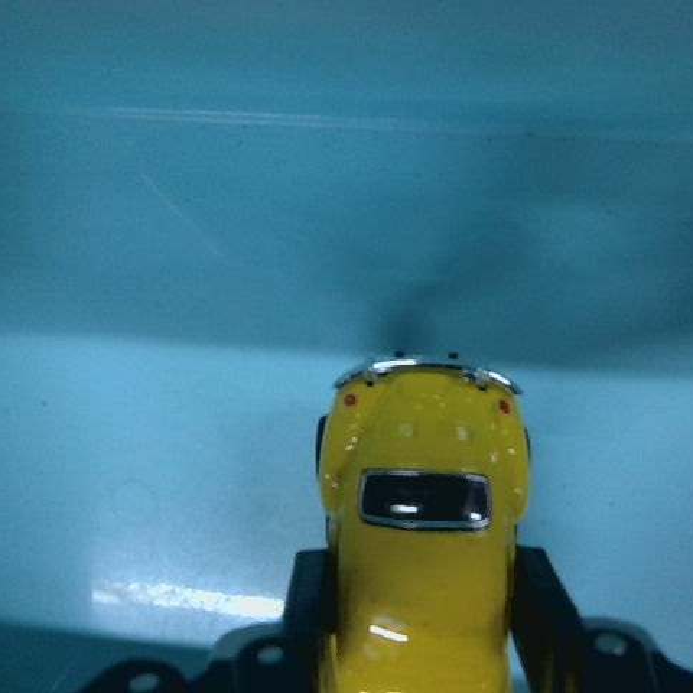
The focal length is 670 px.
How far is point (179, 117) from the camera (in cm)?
17.7
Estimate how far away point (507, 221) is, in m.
0.175
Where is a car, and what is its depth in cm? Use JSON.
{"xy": [422, 443], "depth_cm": 13.9}
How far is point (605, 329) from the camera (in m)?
0.179
